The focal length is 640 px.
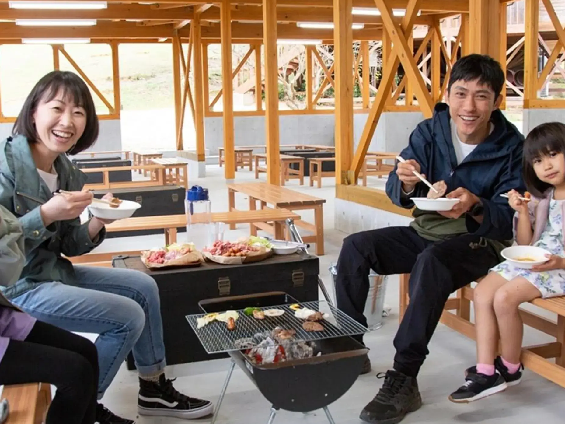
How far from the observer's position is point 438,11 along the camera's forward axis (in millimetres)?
12869

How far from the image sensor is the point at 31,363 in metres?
1.75

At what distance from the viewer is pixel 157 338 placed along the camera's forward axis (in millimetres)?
2604

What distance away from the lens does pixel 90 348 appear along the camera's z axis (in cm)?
206

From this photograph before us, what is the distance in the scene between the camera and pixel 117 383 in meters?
3.00

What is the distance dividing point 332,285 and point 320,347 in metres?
2.26

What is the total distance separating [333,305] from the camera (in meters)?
3.02

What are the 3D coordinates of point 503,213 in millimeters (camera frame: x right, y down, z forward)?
(976, 8, 2946)

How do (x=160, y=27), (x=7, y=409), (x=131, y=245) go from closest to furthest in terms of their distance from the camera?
1. (x=7, y=409)
2. (x=131, y=245)
3. (x=160, y=27)

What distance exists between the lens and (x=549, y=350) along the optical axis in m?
2.97

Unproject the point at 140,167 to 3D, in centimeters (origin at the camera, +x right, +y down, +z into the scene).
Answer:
(-185, -58, 826)

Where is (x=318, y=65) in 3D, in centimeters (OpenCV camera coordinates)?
(122, -507, 2261)

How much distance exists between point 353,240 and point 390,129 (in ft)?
38.4

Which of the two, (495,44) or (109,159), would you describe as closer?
(495,44)

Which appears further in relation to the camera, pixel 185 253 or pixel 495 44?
pixel 495 44

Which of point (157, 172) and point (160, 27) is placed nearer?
point (157, 172)

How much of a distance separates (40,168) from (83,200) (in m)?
0.35

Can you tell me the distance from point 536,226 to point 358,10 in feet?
36.6

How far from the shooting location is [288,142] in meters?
16.6

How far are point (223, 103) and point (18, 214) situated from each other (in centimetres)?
806

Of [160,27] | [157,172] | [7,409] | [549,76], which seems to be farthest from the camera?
[549,76]

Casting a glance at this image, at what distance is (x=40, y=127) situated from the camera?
2.30 m

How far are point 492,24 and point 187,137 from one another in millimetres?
20663
